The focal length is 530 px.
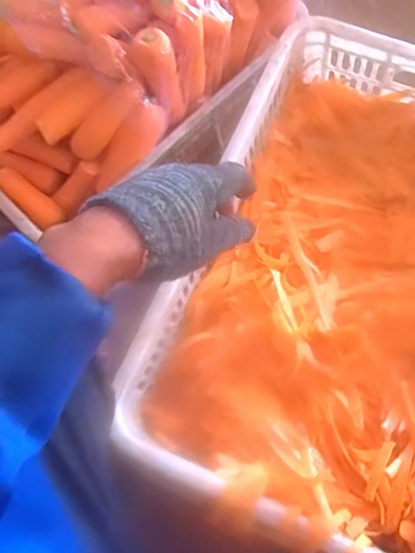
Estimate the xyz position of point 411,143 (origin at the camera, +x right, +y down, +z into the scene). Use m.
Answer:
(0.298, -0.195, 0.742)

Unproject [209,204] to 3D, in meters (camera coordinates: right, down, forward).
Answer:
(0.002, -0.052, 0.381)

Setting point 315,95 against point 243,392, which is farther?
point 315,95

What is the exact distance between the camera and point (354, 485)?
572 millimetres

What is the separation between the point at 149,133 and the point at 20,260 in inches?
16.06

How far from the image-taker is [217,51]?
68.7cm

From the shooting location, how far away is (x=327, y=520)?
53.3cm

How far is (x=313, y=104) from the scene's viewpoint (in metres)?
0.784

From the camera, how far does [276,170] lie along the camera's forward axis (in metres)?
0.773

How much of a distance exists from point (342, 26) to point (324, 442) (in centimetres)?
54.5

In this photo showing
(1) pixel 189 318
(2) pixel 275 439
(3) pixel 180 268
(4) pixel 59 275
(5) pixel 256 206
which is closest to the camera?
(4) pixel 59 275

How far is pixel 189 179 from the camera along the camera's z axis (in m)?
0.379

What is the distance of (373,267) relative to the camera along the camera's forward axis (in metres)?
0.688

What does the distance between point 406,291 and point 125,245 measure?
43.3cm

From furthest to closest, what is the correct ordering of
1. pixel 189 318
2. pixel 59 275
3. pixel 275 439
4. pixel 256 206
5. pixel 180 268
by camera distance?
pixel 256 206 → pixel 189 318 → pixel 275 439 → pixel 180 268 → pixel 59 275

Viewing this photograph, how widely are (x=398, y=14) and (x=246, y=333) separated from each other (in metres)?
0.897

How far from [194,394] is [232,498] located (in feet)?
0.446

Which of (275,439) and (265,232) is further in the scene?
(265,232)

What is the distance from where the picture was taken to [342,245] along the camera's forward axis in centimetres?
71.2

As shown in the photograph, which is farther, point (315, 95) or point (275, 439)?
point (315, 95)

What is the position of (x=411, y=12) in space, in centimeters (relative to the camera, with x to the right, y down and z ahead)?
(45.9, -59.7, 112.8)

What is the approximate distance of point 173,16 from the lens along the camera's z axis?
2.031 feet

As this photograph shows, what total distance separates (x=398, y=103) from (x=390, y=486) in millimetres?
526
